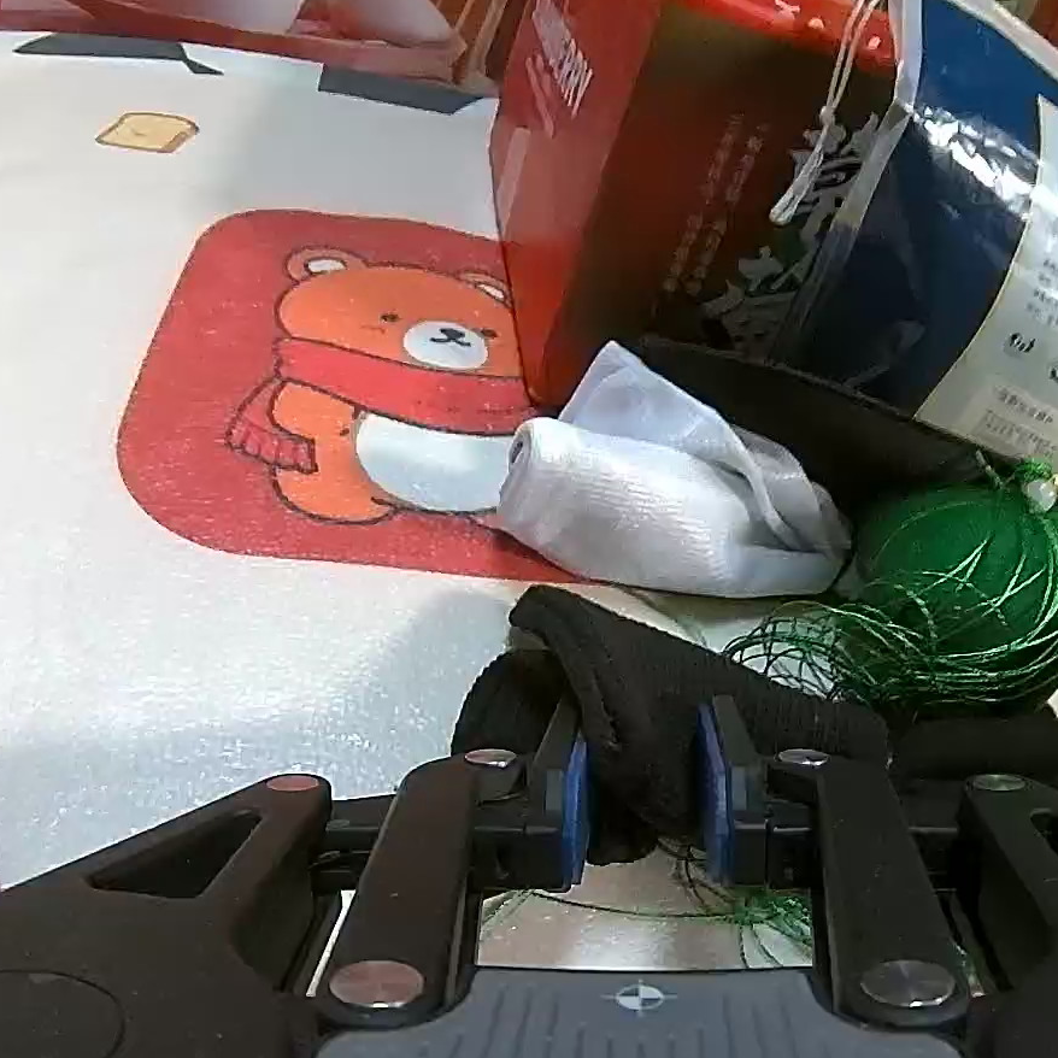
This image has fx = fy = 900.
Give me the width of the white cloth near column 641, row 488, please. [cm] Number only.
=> 4.4
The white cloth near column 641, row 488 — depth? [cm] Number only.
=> 19.5
